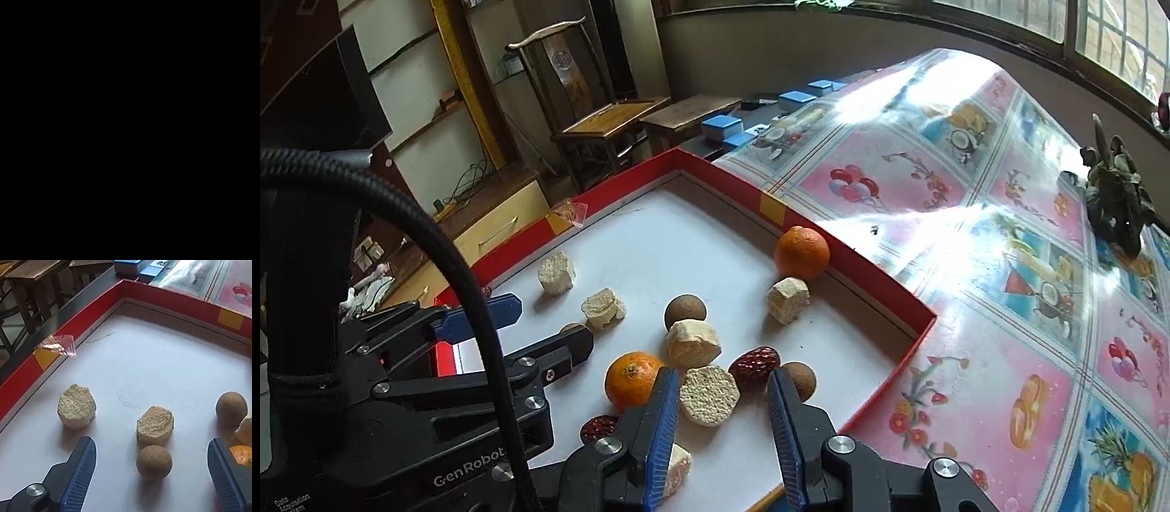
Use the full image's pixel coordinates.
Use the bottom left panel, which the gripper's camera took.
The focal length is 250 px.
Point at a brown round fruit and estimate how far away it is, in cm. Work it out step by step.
Location: (154, 462)
Opposite edges: (136, 464), (172, 460)
Apparent span = sqrt((172 - 136)^2 + (464 - 460)^2) = 36 px
Actual span: about 2.1 cm
Depth = focal length * actual span / apparent span = 250 * 2.1 / 36 = 14.6 cm
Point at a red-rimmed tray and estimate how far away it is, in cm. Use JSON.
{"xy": [4, 399], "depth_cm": 17.0}
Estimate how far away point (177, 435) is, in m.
0.174
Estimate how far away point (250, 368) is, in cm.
21.7
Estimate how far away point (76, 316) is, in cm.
21.5
